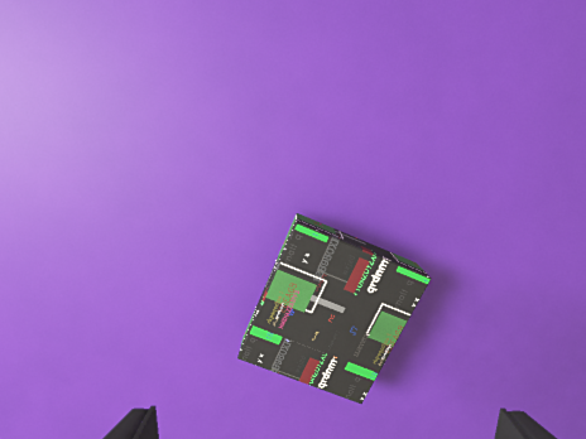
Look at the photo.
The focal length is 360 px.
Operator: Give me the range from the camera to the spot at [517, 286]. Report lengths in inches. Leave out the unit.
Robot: 8.3
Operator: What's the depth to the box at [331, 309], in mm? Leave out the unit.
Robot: 187
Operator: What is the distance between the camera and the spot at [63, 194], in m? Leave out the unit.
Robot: 0.203
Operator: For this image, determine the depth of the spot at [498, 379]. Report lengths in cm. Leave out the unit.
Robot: 22.4
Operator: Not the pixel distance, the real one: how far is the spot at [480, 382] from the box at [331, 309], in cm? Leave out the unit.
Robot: 12.3
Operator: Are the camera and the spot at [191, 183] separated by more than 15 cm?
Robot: Yep.
